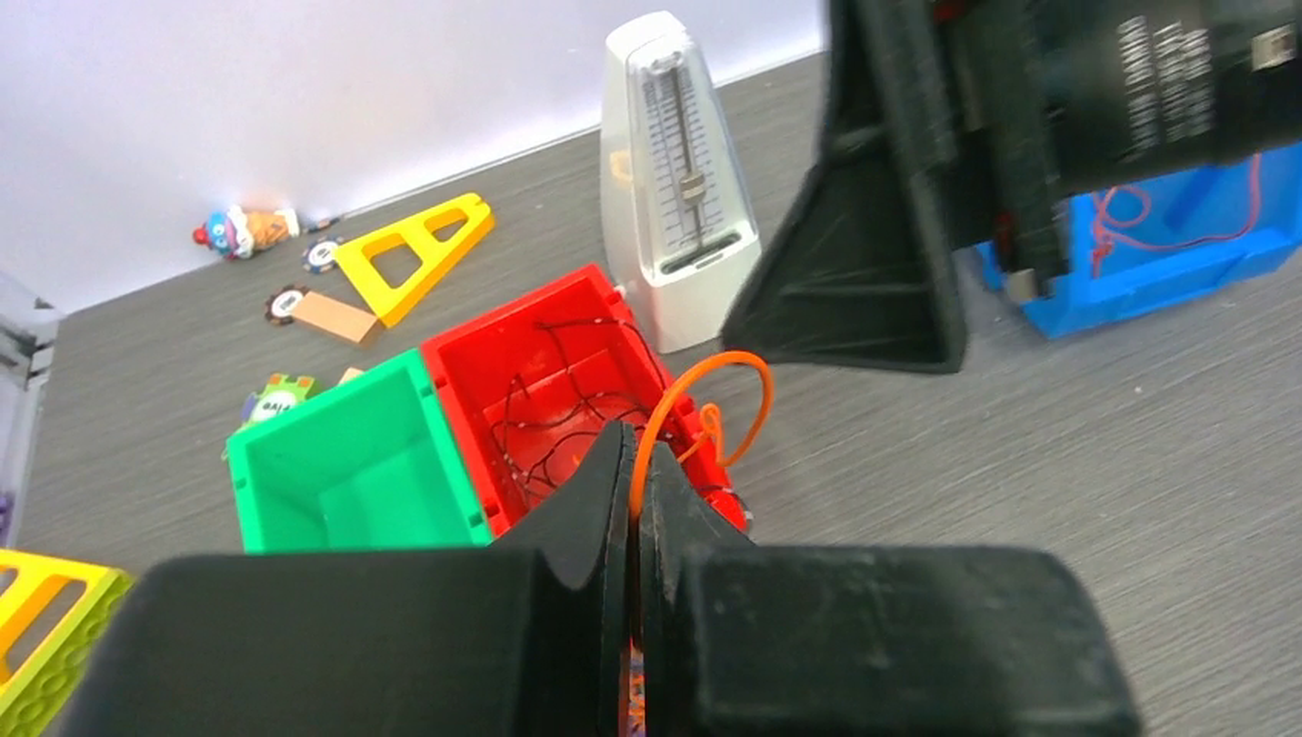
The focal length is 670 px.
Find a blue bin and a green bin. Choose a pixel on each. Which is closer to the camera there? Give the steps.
Blue bin: at (1136, 283), depth ~ 38.5 cm
Green bin: at (350, 479), depth ~ 44.3 cm
Comparison: 38.5 < 44.3
Answer: blue bin
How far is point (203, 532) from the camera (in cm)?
44.0
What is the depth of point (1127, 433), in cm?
39.3
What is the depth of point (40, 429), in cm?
50.5
